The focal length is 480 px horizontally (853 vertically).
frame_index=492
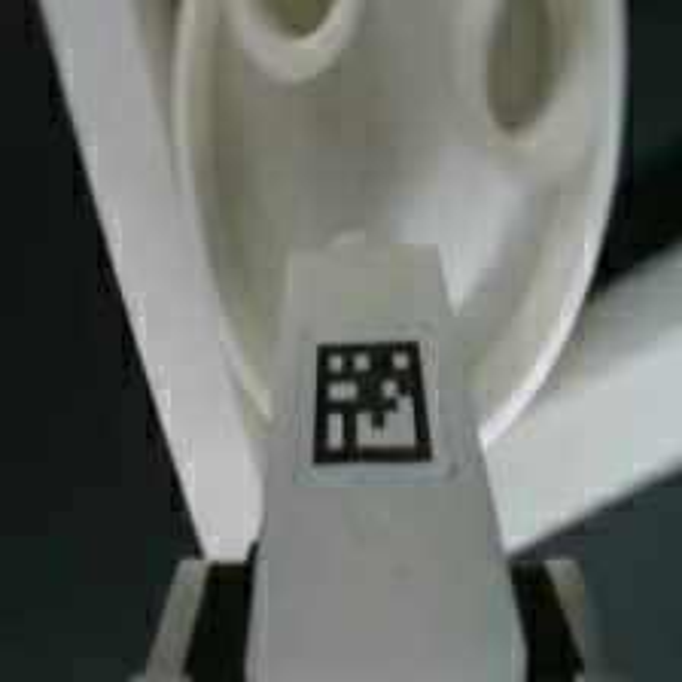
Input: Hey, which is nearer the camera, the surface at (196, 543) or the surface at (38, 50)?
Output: The surface at (38, 50).
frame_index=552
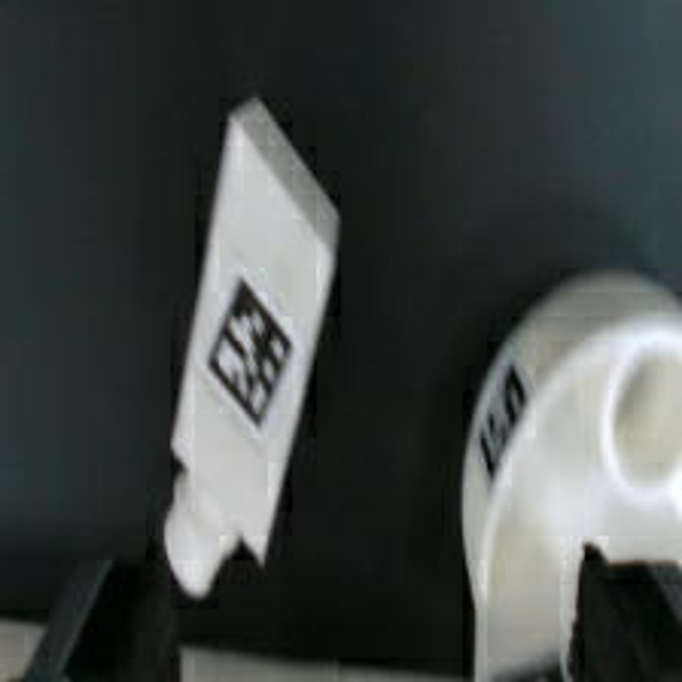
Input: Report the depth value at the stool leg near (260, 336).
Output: Approximately 14.7 cm.
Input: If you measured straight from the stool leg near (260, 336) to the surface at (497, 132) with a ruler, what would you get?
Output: Approximately 9.0 cm.
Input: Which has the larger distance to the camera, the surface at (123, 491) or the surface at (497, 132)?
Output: The surface at (123, 491).
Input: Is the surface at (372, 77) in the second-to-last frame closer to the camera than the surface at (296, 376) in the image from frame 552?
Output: Yes.
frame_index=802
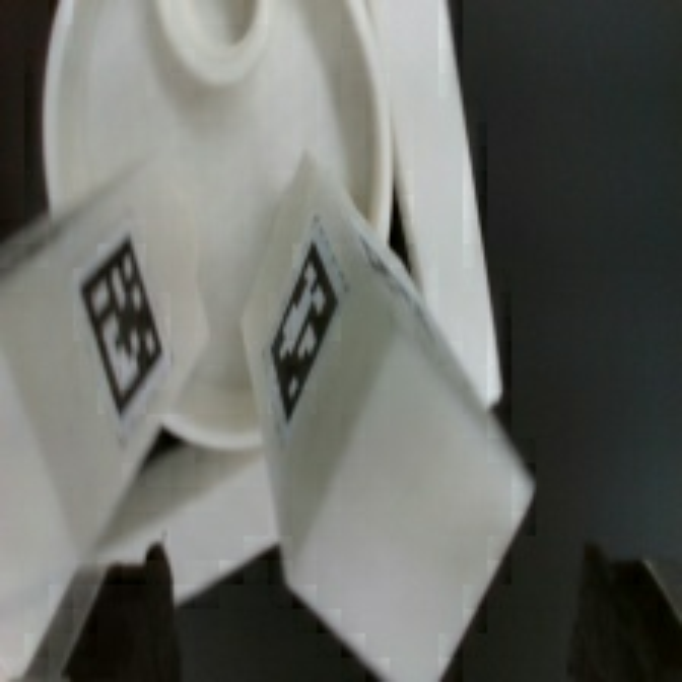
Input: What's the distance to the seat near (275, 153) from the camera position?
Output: Approximately 16.2 cm.
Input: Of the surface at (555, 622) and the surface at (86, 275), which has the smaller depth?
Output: The surface at (86, 275).
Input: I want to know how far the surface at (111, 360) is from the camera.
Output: Approximately 11.1 cm.
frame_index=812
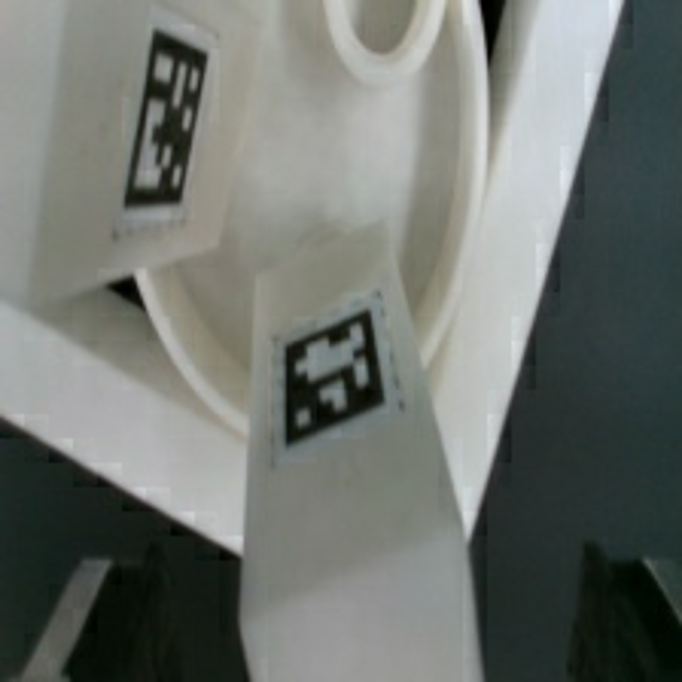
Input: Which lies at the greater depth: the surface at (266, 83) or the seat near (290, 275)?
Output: The surface at (266, 83).
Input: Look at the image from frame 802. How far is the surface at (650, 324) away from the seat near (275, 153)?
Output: Approximately 15.5 cm.
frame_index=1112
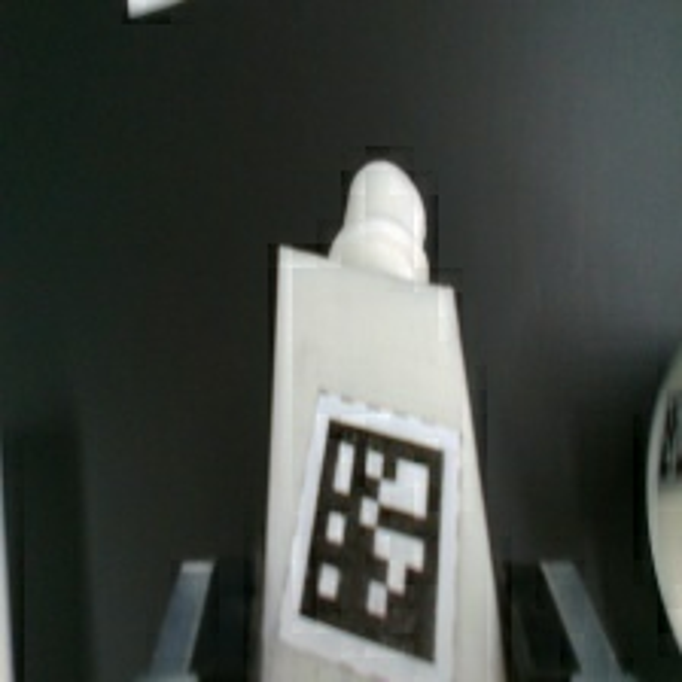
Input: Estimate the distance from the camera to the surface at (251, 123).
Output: Approximately 21.6 cm.
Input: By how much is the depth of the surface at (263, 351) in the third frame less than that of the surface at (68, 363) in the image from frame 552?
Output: 6.2 cm.
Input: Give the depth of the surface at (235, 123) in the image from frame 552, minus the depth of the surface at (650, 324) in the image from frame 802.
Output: -6.2 cm.
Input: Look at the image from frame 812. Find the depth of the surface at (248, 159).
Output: Approximately 14.9 cm.
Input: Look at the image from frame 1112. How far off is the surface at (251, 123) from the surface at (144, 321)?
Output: Approximately 6.7 cm.
